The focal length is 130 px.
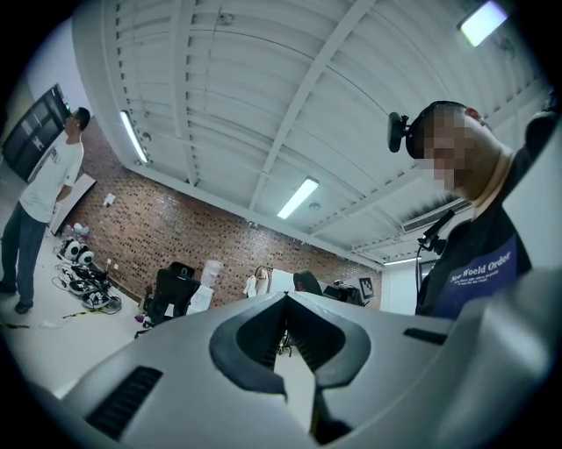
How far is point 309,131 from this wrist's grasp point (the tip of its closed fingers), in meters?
1.823

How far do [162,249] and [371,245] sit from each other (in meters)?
5.239

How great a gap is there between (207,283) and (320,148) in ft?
9.203

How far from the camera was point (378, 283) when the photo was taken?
412.0 centimetres

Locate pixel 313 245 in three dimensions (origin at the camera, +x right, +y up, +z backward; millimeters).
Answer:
(791, -535, -3495)

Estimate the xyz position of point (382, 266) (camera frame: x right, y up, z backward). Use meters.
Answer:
(3.781, -1.550, -4.342)

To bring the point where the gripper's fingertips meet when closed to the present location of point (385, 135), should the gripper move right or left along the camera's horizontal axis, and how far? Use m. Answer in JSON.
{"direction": "right", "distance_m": 1.177}

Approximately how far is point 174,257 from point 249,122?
2.695m

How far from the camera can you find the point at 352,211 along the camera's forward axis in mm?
2394

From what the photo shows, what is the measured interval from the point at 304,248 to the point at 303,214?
0.887 metres

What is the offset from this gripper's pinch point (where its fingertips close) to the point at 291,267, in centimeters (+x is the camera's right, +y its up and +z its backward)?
(14.8, -92.9, -291.8)

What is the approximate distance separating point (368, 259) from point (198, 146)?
18.240ft

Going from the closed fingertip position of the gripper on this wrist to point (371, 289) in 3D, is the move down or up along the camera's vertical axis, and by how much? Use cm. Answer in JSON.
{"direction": "down", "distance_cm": 11.5}

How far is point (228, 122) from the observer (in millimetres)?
1473

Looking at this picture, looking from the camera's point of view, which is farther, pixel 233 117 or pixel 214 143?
pixel 214 143

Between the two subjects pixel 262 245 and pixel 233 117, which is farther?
pixel 262 245

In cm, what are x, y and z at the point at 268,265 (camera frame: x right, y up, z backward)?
(-35.6, -86.4, -284.1)

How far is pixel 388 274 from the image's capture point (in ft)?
13.455

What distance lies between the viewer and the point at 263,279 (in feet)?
7.163

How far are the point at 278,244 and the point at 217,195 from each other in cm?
195.8

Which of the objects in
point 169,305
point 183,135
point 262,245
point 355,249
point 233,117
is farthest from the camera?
point 355,249

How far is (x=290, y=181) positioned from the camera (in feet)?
7.481

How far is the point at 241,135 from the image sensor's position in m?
1.642

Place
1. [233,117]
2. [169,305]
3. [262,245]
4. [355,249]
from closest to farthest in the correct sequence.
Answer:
[169,305] < [233,117] < [262,245] < [355,249]

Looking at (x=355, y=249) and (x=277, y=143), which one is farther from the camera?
(x=355, y=249)

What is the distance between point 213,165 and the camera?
7.514ft

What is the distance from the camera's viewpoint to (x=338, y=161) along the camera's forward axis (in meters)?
1.694
